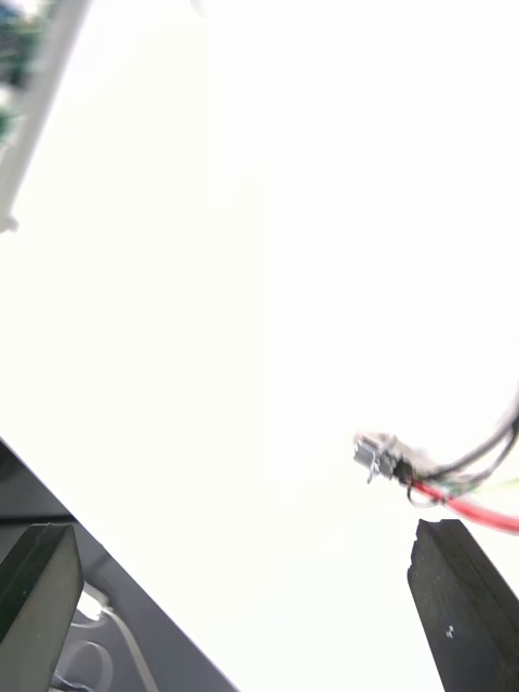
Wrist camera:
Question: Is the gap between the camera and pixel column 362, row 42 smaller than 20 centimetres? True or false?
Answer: False

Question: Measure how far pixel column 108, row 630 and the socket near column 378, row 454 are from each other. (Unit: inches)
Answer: About 13.8 inches

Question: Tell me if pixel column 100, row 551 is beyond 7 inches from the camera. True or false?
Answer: True

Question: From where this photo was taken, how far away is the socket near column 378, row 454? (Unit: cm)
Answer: About 34.1 centimetres

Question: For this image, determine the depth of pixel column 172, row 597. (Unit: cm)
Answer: About 42.0 centimetres

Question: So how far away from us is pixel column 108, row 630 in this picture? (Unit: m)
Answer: About 0.444 metres

